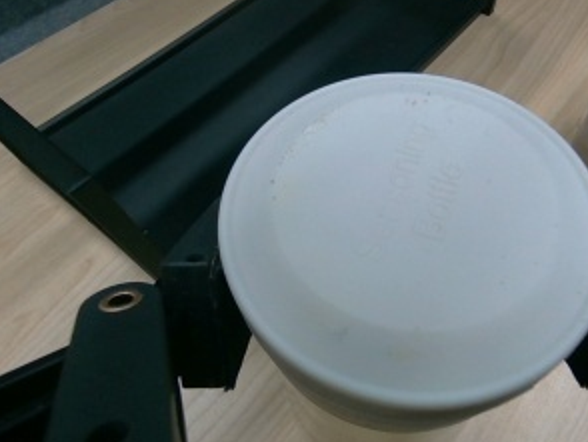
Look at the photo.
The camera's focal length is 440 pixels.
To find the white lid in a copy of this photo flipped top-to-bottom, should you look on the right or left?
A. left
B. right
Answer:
B
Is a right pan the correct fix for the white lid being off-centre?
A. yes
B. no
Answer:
A
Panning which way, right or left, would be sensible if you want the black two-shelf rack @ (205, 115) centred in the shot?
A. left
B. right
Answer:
A
